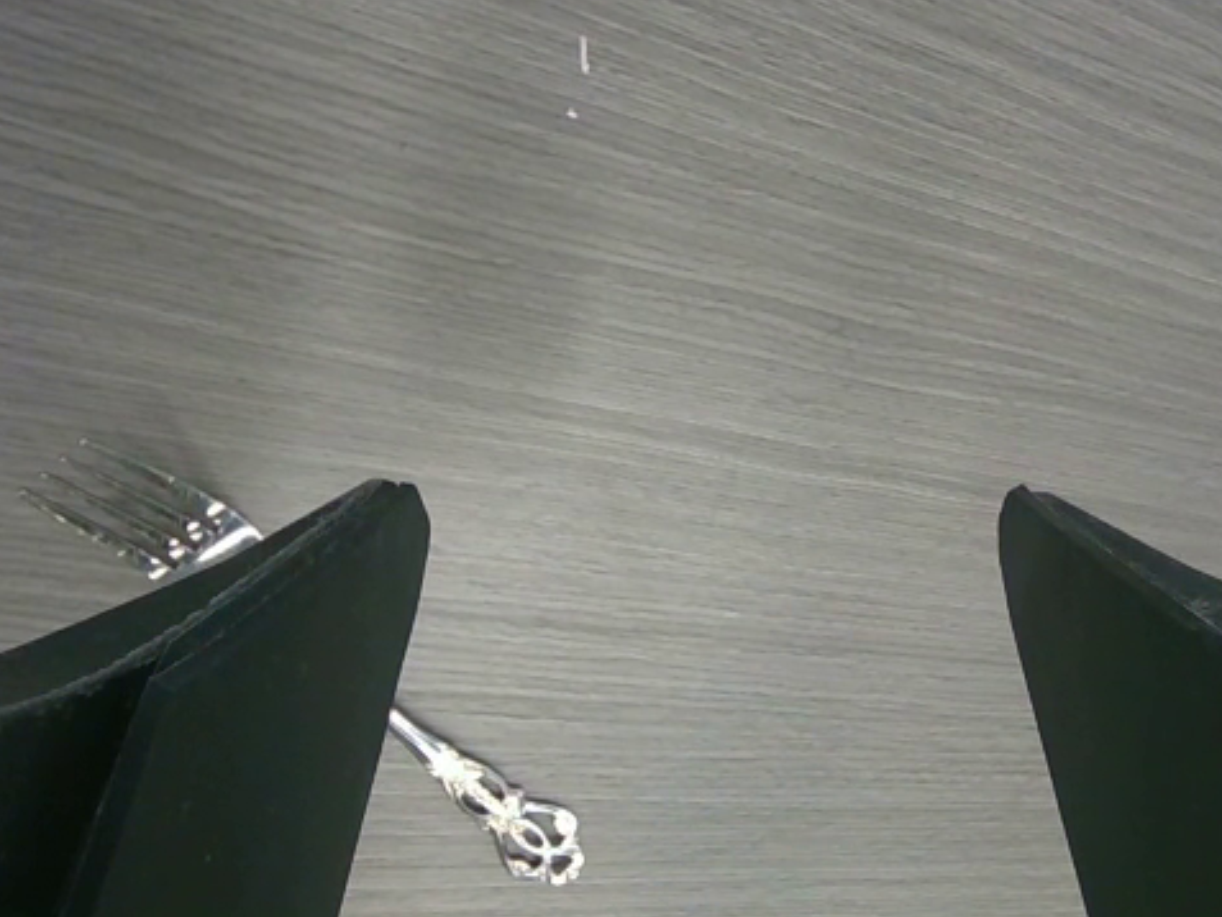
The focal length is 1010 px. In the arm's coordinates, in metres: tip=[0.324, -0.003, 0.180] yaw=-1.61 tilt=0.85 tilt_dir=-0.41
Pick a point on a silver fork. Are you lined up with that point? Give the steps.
Silver fork: pixel (162, 526)
Going straight down, the gripper lands at: (505, 388)
Offset right in the picture ≈ -0.094 m
Offset up in the picture ≈ -0.034 m
Picture right, in the arm's axes = (cos(yaw), sin(yaw)) = (cos(-1.61), sin(-1.61)) = (-0.039, -0.999)
Picture up, in the arm's axes = (-sin(yaw), cos(yaw)) = (0.999, -0.039)
Move = offset right × picture right + offset up × picture up = -0.094 × (-0.039, -0.999) + (-0.034) × (0.999, -0.039) = (-0.030, 0.095) m
Target = tip + move = (0.324, -0.003) + (-0.030, 0.095) = (0.294, 0.092) m
Length of the move = √((-0.030)² + 0.095²) = 0.100 m
Lined up (within 0.02 m)? 0.100 ≥ 0.02, so no
